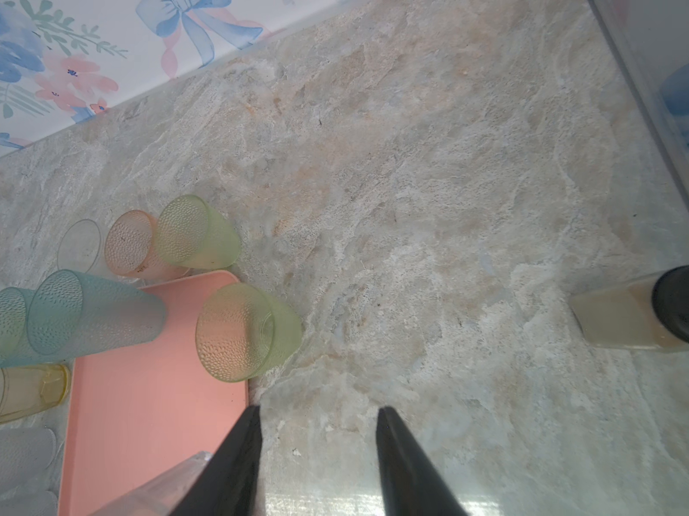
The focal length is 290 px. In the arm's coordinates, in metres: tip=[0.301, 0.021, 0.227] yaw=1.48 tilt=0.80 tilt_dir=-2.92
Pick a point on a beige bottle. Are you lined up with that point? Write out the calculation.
Beige bottle: pixel (626, 321)
Spot straight below the gripper: (381, 371)
Error right in the image ≈ 0.169 m
Error up in the image ≈ 0.037 m
Image right, in the arm's axes = (cos(yaw), sin(yaw)) = (cos(1.48), sin(1.48)) = (0.091, 0.996)
Image up, in the arm's axes = (-sin(yaw), cos(yaw)) = (-0.996, 0.091)
Move = error right * image right + error up * image up = 0.169 * (0.091, 0.996) + 0.037 * (-0.996, 0.091) = (-0.021, 0.172) m
New position = tip + move = (0.301, 0.021) + (-0.021, 0.172) = (0.280, 0.193) m
Length of the move = sqrt((-0.021)^2 + 0.172^2) = 0.173 m
Lined up (within 0.02 m)? 0.173 >= 0.02, so no
